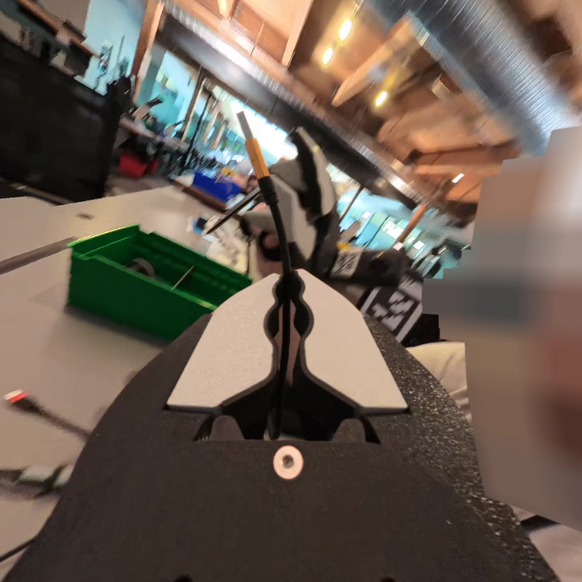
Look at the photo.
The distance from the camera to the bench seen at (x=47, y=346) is 12 in.
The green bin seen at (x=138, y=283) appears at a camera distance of 15 in.
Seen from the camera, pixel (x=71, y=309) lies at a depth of 15 in.
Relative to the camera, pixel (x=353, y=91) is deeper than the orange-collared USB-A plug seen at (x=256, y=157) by 167 in.
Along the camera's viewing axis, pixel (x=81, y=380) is 12 in out.
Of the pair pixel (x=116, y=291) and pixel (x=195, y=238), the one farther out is pixel (x=195, y=238).
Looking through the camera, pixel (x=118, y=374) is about 13 in away.
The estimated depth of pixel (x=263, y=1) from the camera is 163 in.
